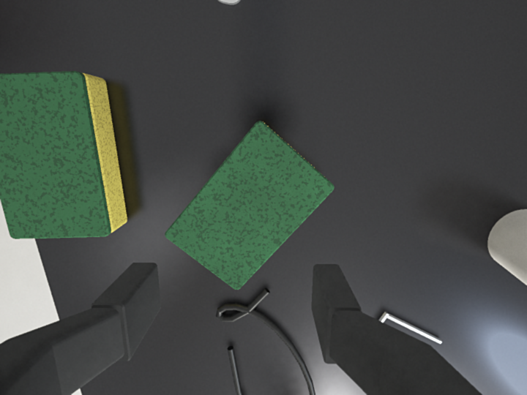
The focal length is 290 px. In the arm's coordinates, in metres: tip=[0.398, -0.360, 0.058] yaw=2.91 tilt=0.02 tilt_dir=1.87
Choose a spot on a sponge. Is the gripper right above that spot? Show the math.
Sponge: pixel (249, 206)
Going straight down, the gripper lands at: (248, 219)
Error right in the picture ≈ 0.001 m
Error up in the picture ≈ 0.009 m
Picture right, in the arm's axes = (cos(yaw), sin(yaw)) = (cos(2.91), sin(2.91)) = (-0.973, 0.230)
Picture up, in the arm's axes = (-sin(yaw), cos(yaw)) = (-0.230, -0.973)
Move = error right × picture right + error up × picture up = 0.001 × (-0.973, 0.230) + 0.009 × (-0.230, -0.973) = (-0.003, -0.009) m
Target = tip + move = (0.398, -0.360) + (-0.003, -0.009) = (0.395, -0.369) m
Distance to move = √((-0.003)² + (-0.009)²) = 0.009 m
Lined up (within 0.02 m)? 0.009 < 0.02, so yes
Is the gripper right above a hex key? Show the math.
Hex key: pixel (409, 326)
Going straight down, the gripper lands at: (248, 219)
Error right in the picture ≈ 0.142 m
Error up in the picture ≈ -0.113 m
Picture right, in the arm's axes = (cos(yaw), sin(yaw)) = (cos(2.91), sin(2.91)) = (-0.973, 0.230)
Picture up, in the arm's axes = (-sin(yaw), cos(yaw)) = (-0.230, -0.973)
Move = error right × picture right + error up × picture up = 0.142 × (-0.973, 0.230) + (-0.113) × (-0.230, -0.973) = (-0.112, 0.143) m
Target = tip + move = (0.398, -0.360) + (-0.112, 0.143) = (0.286, -0.217) m
Distance to move = √((-0.112)² + 0.143²) = 0.182 m
Lined up (within 0.02 m)? 0.182 ≥ 0.02, so no
